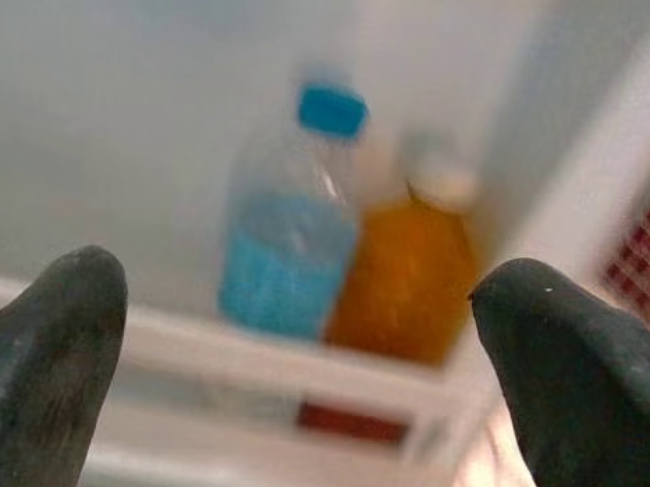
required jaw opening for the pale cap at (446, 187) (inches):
1
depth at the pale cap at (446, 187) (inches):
10
